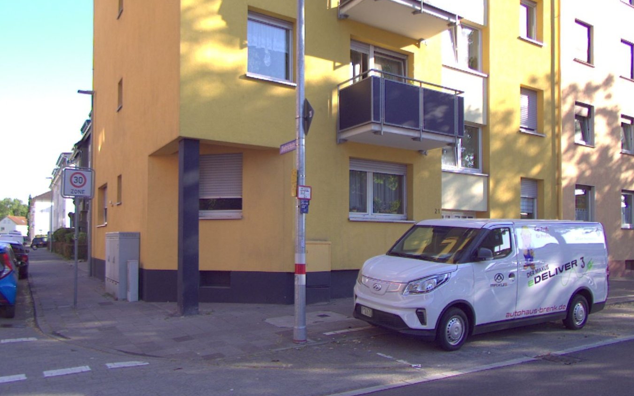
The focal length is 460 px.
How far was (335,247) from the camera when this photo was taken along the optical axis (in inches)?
425

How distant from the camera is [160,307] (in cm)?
965

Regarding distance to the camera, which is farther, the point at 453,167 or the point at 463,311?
the point at 453,167

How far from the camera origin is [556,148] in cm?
1607

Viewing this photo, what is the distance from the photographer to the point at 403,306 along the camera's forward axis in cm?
659

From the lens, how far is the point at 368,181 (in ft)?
38.7

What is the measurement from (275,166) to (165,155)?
8.87ft

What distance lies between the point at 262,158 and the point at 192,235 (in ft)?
7.94

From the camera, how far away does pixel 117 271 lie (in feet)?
36.0

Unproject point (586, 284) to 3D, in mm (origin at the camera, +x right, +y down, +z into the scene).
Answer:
(4889, 1528, 8765)

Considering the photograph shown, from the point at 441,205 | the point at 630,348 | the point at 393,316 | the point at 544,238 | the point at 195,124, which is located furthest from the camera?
the point at 441,205

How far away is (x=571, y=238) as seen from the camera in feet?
28.2

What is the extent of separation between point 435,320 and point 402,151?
248 inches

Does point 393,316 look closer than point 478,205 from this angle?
Yes

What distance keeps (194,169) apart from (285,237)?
2447 millimetres

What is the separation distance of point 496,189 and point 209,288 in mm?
9046

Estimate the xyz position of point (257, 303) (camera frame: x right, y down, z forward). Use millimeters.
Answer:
(-1333, 2216, 10001)

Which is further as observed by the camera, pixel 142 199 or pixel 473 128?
pixel 473 128

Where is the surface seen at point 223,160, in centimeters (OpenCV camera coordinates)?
(-220, -84, 1072)

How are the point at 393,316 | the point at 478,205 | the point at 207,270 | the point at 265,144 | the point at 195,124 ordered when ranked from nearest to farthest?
the point at 393,316
the point at 195,124
the point at 265,144
the point at 207,270
the point at 478,205

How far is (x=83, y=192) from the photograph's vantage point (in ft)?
33.2

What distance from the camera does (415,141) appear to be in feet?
37.4

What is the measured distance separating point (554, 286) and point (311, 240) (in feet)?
15.3
